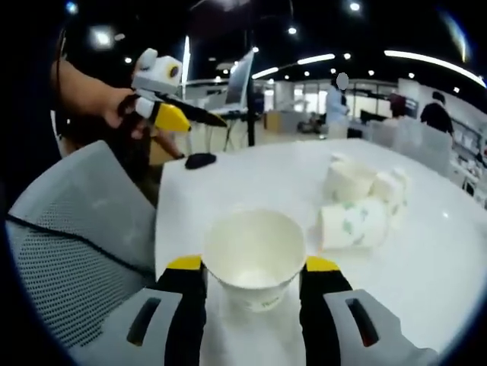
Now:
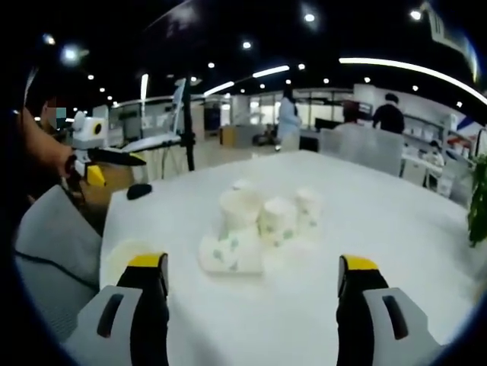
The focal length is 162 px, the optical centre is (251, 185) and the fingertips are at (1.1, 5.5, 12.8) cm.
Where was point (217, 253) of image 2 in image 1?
[346, 223]
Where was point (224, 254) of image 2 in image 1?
[354, 224]
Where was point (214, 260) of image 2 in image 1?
[342, 232]
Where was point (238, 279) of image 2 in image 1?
[352, 257]
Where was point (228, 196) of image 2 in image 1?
[336, 165]
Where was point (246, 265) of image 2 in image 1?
[369, 238]
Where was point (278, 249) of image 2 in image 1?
[389, 224]
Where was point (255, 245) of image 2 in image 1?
[382, 215]
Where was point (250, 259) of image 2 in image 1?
[374, 231]
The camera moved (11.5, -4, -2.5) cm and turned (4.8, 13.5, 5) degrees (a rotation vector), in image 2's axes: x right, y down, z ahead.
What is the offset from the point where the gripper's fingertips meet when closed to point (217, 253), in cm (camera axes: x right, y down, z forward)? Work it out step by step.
Same point in image 1: (346, 223)
Lens distortion: too large to triangulate
Depth by eye: about 19.5 cm
Right of the camera: about -4.6 cm
Down from the camera: about 8.9 cm
From the fingertips = (right, down, depth) - fingertips = (-4.6, 8.9, 19.5) - (1.1, 5.5, 12.8) = (-5.7, 3.4, 6.7) cm
Between the fingers? no
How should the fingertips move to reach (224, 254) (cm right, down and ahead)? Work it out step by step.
Same point in image 1: (354, 224)
Lens distortion: too large to triangulate
Depth by eye: about 19.3 cm
Right of the camera: about -3.5 cm
Down from the camera: about 8.9 cm
From the fingertips = (right, down, depth) - fingertips = (-3.5, 8.9, 19.3) - (1.1, 5.5, 12.8) = (-4.6, 3.4, 6.5) cm
Between the fingers? no
